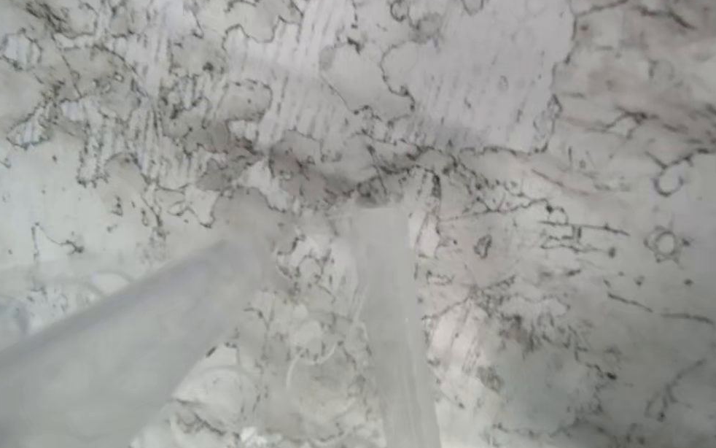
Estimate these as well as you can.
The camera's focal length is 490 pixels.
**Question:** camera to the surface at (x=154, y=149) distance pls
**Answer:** 15.9 centimetres

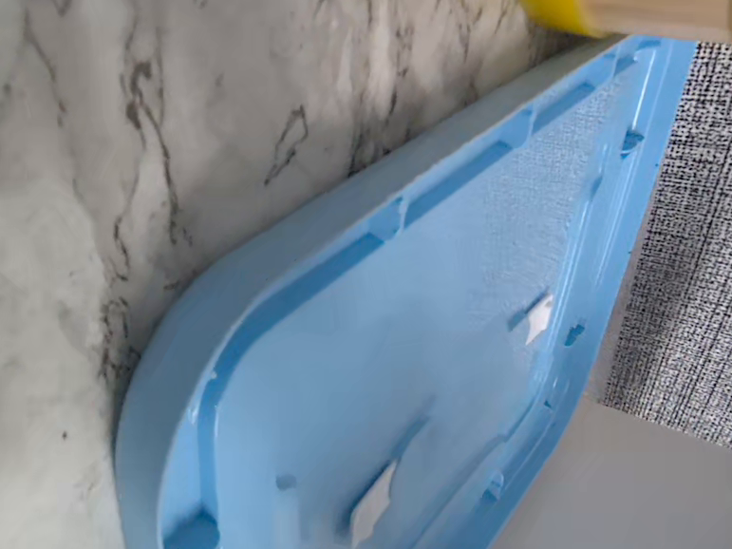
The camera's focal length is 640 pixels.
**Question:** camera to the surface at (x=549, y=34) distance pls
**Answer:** 23.4 centimetres

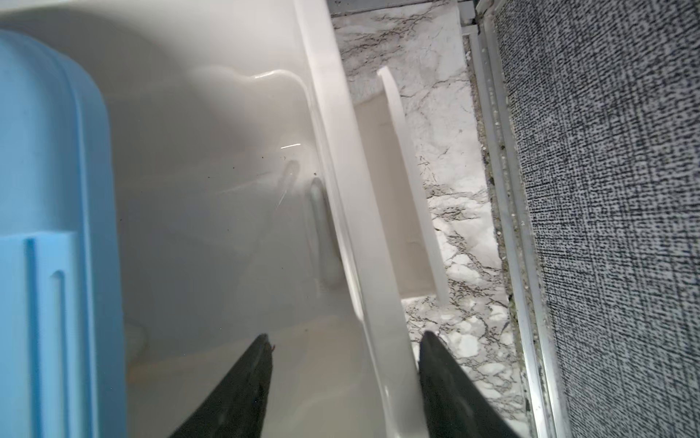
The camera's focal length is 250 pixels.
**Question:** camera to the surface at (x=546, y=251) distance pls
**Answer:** 28.6 centimetres

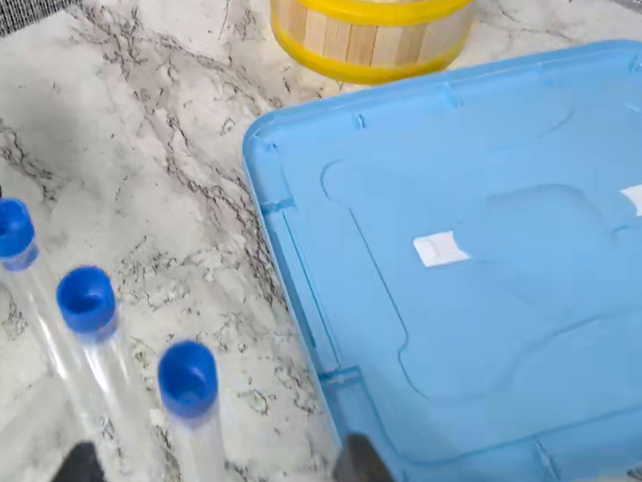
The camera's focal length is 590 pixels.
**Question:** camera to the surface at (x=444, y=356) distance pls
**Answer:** 34.0 centimetres

